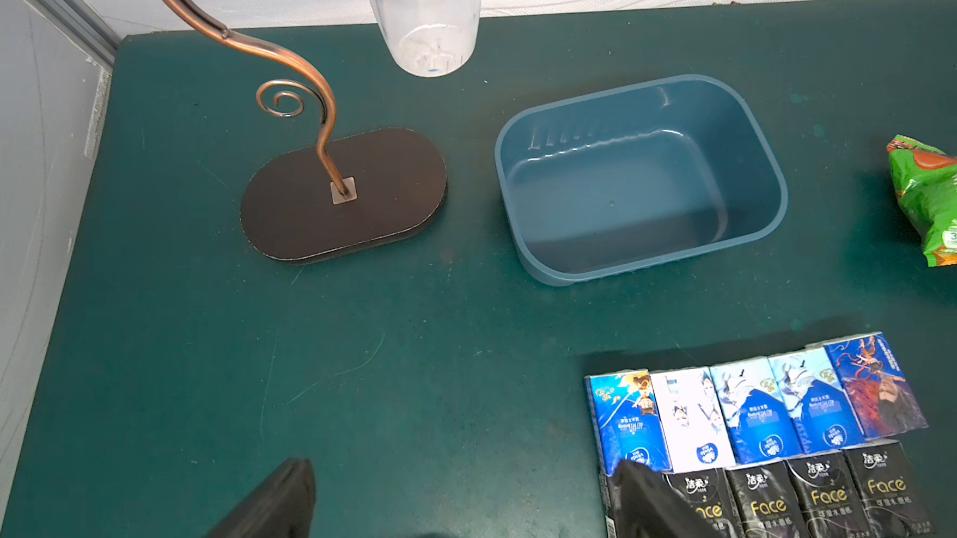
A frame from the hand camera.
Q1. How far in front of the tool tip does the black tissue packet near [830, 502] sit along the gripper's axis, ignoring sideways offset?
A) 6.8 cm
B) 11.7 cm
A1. B

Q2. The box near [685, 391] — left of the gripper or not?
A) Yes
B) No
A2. B

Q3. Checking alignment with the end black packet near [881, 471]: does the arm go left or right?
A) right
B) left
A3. A

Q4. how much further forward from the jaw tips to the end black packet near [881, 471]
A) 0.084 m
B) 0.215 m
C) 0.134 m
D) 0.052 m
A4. C

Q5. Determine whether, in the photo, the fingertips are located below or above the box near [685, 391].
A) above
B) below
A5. B

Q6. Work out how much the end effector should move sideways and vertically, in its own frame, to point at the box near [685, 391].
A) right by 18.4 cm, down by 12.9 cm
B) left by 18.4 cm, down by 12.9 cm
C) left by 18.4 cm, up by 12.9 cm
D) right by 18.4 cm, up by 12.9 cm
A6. A

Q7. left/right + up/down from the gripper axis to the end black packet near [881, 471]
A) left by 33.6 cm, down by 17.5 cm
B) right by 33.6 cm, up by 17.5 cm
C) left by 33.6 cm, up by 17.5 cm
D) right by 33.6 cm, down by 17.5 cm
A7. D

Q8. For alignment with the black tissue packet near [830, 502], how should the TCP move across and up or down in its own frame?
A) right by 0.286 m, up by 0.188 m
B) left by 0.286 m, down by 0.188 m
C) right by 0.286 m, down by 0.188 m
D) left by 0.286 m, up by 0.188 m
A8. C

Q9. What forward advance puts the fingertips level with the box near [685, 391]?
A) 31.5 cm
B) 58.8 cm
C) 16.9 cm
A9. C

